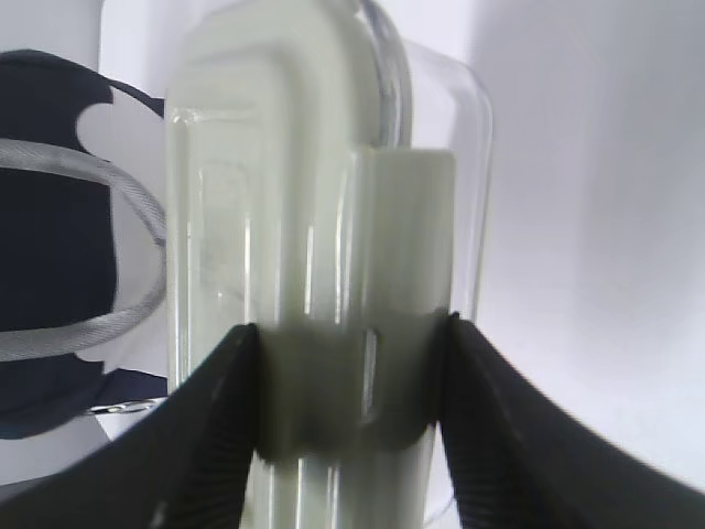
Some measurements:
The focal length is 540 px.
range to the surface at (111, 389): 32.1 cm
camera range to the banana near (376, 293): Not in this picture
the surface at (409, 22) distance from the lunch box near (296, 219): 24.4 cm
